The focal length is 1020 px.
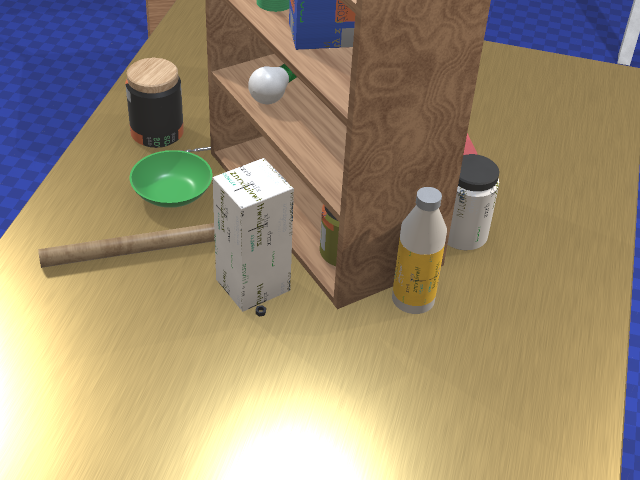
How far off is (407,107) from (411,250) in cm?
19.2

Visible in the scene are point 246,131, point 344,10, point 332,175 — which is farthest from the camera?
point 246,131

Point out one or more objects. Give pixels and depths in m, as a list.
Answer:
- hammer (126,245): 1.368 m
- bowl (171,178): 1.500 m

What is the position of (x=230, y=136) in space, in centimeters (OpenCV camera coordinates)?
(-13.4, -15.5, 153.7)

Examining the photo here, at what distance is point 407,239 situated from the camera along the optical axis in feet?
4.109

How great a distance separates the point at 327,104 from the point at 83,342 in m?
0.426

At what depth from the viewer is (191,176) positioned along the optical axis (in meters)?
1.498

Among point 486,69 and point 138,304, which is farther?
point 486,69

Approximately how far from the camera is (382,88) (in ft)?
3.659

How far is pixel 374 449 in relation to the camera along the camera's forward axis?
1.172 meters

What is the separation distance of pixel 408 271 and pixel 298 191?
268mm

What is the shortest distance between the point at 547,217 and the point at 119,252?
0.609m

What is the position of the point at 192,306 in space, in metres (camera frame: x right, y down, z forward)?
(-0.165, 0.086, 1.322)

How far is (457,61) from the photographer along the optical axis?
1.153m

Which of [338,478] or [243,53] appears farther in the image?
[243,53]

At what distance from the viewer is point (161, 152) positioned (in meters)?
1.497

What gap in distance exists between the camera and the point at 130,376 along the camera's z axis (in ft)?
4.047

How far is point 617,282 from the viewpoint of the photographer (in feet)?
4.555
